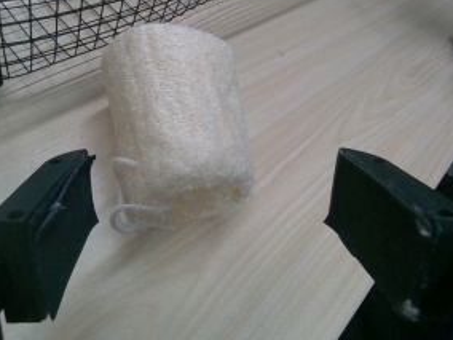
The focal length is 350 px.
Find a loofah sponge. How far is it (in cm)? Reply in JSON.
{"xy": [182, 163], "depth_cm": 12.9}
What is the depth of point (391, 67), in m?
0.32
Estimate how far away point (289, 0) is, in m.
0.32
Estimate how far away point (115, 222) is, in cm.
13.4
